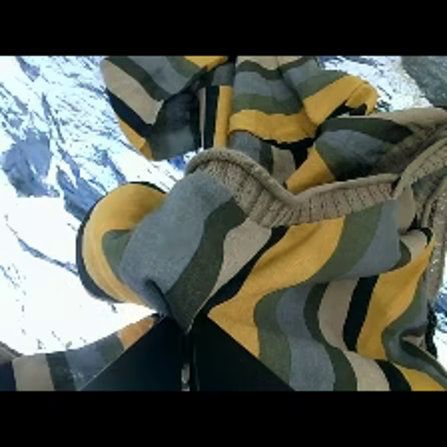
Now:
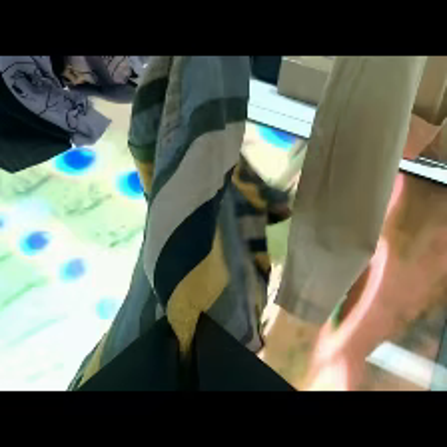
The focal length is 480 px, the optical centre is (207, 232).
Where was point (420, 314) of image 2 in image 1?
out of view
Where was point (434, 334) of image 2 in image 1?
out of view
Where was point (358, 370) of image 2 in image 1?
out of view
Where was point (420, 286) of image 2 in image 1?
out of view
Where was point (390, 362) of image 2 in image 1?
out of view
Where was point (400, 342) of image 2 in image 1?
out of view
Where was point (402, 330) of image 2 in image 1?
out of view
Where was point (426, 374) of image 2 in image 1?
out of view
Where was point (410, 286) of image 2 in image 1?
out of view
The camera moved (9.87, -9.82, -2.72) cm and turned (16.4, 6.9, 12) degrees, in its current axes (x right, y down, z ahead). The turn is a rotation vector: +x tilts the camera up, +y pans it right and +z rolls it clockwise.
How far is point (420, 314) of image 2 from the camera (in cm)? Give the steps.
Match in image 1: out of view, so can't triangulate
Estimated depth ≈ 54.9 cm
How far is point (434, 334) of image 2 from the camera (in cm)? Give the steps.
Match in image 1: out of view, so can't triangulate
Estimated depth ≈ 52.9 cm
